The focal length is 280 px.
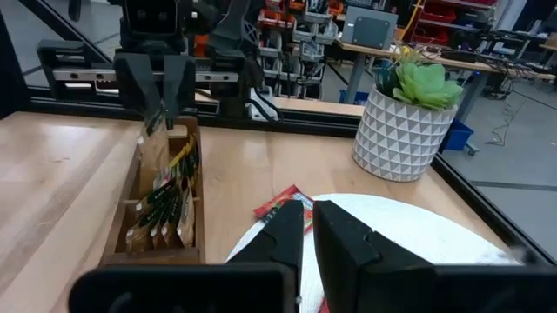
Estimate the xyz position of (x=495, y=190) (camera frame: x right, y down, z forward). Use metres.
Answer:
(1.586, 0.240, 2.040)

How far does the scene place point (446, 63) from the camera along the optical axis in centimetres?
204.1

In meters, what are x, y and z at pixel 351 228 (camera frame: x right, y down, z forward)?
(0.019, 0.019, 0.075)

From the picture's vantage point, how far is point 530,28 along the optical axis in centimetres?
392.0

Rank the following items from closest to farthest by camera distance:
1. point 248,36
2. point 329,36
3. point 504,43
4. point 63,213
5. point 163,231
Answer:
point 163,231 < point 63,213 < point 248,36 < point 329,36 < point 504,43

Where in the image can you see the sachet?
(156, 143)

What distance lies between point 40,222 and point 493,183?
2.63 m

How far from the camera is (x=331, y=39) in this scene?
190.7cm

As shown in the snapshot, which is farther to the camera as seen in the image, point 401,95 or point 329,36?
point 329,36

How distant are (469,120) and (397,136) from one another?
11.012 ft

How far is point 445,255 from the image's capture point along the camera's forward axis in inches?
12.80

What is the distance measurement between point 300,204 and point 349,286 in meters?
0.03

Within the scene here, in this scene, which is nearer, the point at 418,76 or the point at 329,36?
the point at 418,76

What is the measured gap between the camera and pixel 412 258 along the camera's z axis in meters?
0.06

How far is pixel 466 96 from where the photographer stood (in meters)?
2.71

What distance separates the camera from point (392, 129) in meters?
0.41

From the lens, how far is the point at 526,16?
3.88m

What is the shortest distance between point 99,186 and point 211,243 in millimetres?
169
